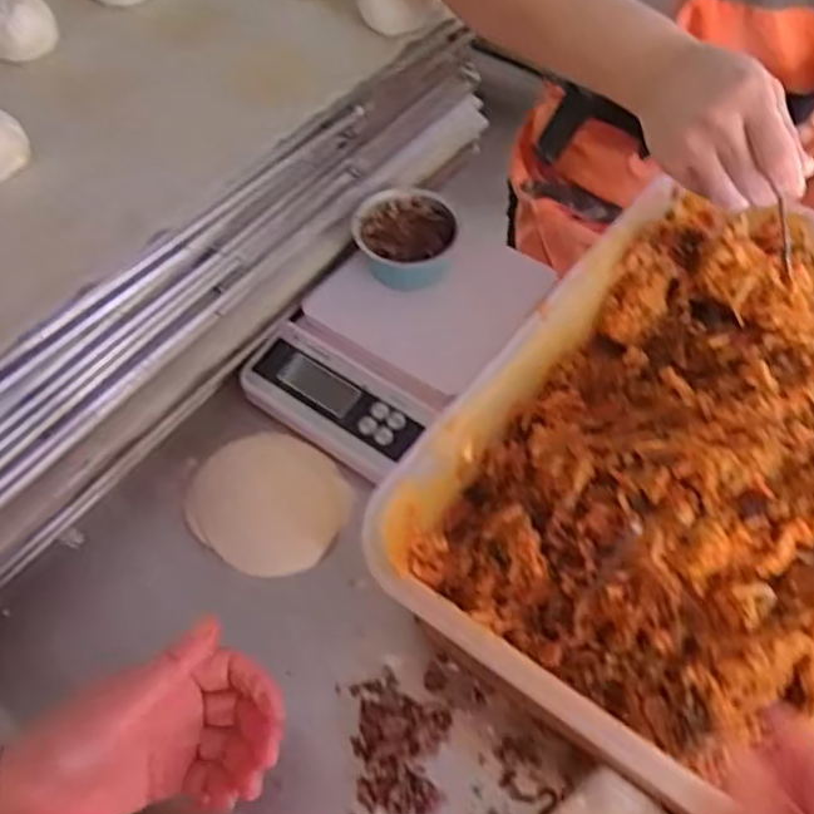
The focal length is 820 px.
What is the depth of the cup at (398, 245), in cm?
62.8
